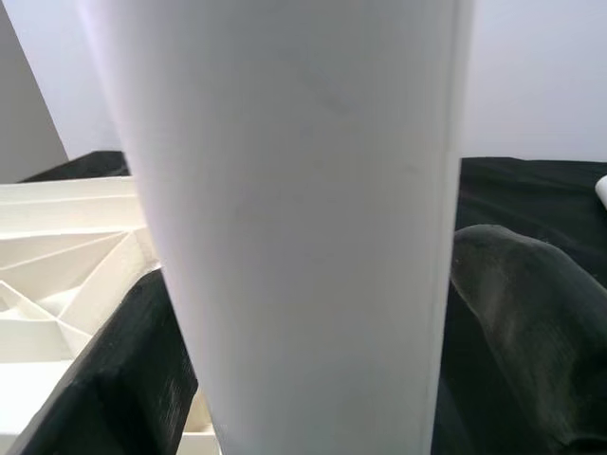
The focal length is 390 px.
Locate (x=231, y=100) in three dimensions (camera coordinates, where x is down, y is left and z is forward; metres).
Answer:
(-0.014, 0.008, 0.042)

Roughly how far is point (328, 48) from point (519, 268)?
57 millimetres

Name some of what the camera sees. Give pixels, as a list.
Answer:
- leg (303, 217)

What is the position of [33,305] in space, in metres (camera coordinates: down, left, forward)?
(0.051, 0.171, 0.240)

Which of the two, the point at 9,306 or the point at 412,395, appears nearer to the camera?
the point at 412,395

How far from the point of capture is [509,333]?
2.69 inches

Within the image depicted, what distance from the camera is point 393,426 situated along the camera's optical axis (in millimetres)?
65

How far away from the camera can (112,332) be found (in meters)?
0.063

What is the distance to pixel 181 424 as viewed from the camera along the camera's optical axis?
0.067 m

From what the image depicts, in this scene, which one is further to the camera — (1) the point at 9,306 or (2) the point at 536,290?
(1) the point at 9,306

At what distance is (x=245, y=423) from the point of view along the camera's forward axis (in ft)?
0.210

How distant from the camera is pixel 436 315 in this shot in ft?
0.205

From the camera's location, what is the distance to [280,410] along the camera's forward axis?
0.062 meters

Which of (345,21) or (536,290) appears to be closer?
(345,21)

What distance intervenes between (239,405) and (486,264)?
0.179 ft

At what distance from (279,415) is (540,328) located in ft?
0.152

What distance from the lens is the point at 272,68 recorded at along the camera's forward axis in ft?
0.130
